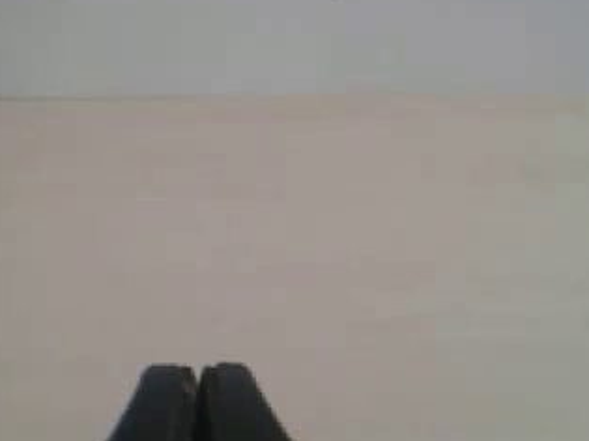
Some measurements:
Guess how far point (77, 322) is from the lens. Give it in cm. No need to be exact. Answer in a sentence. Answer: From where the picture was taken, point (77, 322) is about 44 centimetres away.
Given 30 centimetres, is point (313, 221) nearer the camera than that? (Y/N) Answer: N
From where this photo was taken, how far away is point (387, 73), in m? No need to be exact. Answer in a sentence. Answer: From the lens, point (387, 73) is about 0.66 metres away.
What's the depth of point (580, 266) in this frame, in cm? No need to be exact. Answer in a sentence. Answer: The range from the camera to point (580, 266) is 50 centimetres.
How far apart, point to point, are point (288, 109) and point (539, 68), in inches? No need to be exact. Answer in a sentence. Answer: The estimated distance from point (539, 68) to point (288, 109) is 7 inches.
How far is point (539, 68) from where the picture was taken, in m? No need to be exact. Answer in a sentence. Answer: Looking through the camera, point (539, 68) is about 0.67 metres away.
